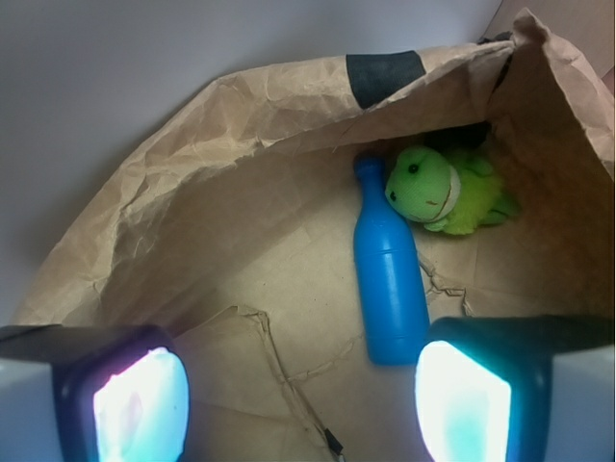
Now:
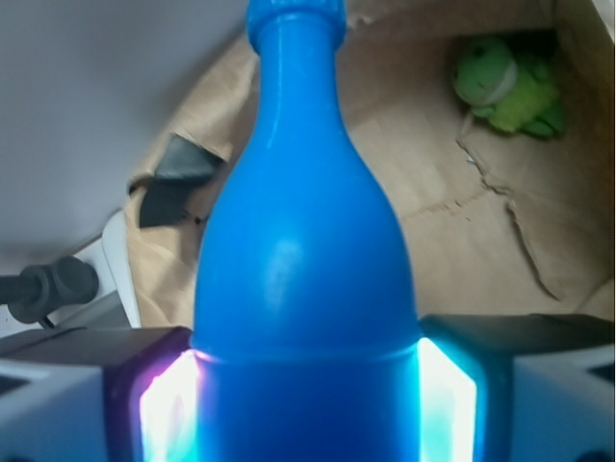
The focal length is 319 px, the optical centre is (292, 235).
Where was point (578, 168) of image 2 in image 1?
[530, 255]
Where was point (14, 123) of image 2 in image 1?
out of view
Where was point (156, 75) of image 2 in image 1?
[17, 224]
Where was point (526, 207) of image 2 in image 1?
[481, 306]
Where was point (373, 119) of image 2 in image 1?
[300, 228]
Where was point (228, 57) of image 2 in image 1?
[85, 216]
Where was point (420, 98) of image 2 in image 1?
[347, 199]
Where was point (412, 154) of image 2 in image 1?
[348, 262]
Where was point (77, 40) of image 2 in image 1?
out of view
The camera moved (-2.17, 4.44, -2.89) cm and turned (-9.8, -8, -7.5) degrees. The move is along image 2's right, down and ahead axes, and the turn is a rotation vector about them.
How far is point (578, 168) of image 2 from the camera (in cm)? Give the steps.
Same point in image 1: (530, 255)
Lens distortion: too large to triangulate
Depth ≈ 18.3 cm
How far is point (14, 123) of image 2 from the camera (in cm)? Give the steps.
Same point in image 1: out of view, so can't triangulate
Depth ≈ 14.8 cm
